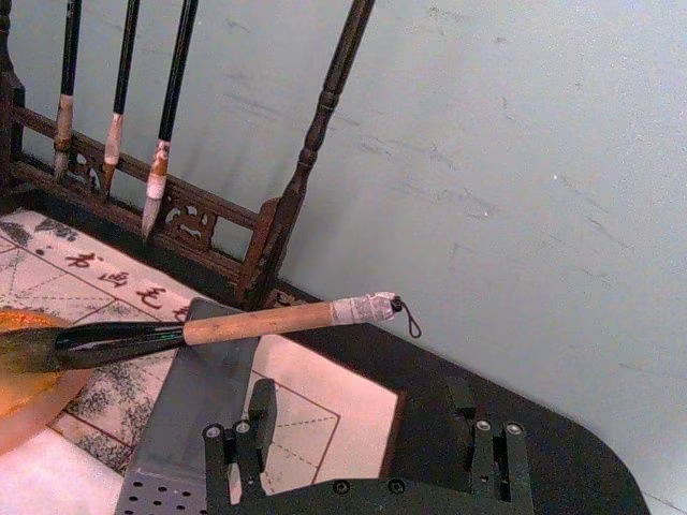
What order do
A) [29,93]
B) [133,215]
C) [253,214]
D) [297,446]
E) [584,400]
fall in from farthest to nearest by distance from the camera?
[29,93] → [584,400] → [133,215] → [253,214] → [297,446]

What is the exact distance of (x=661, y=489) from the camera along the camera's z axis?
0.435 m

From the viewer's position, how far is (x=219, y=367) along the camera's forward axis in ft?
0.763

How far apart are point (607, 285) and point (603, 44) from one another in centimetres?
20.0

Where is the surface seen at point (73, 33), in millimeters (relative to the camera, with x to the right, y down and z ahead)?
(-181, -152, 283)

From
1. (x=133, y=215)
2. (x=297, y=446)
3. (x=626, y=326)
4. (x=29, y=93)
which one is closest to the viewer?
(x=297, y=446)

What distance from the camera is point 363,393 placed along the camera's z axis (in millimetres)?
347

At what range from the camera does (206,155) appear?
1.445ft

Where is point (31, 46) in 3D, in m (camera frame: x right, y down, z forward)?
(-0.333, -0.227, 0.451)

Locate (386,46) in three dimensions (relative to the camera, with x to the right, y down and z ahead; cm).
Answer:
(3.9, -17.9, 35.6)

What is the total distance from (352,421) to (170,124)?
25.2 cm

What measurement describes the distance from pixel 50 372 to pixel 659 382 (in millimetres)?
493

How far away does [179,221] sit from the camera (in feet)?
1.091

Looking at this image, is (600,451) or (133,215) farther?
(600,451)

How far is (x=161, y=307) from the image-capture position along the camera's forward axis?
13.77 inches

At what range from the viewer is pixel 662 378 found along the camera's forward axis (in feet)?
1.286

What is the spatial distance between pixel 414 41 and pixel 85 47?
1.116ft

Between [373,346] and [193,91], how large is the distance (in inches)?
12.17

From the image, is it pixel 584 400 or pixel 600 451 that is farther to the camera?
pixel 584 400

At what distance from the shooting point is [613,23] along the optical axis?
0.308 meters

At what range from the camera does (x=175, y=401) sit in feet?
0.663

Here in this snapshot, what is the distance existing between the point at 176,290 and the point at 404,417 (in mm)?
223
